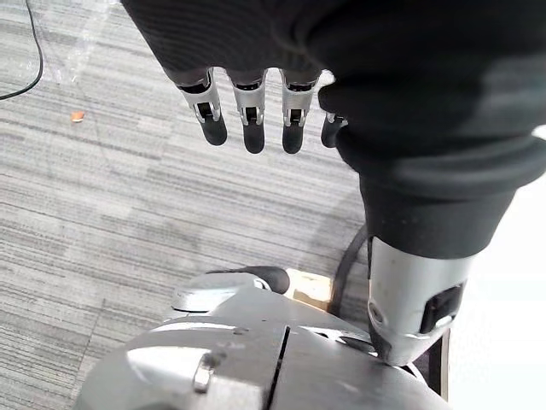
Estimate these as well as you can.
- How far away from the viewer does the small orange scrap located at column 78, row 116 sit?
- 64.3 cm
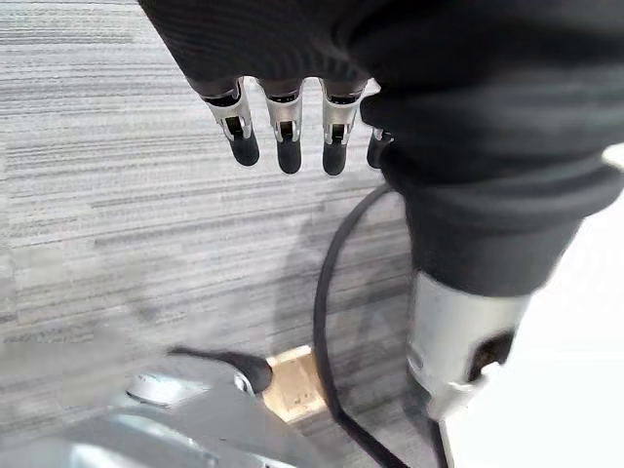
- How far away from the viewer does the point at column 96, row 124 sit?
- 55.2 cm
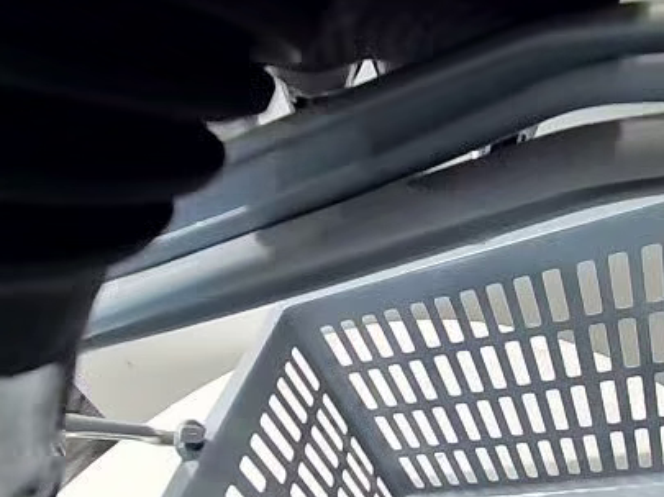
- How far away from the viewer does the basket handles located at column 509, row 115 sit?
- 8.0 cm
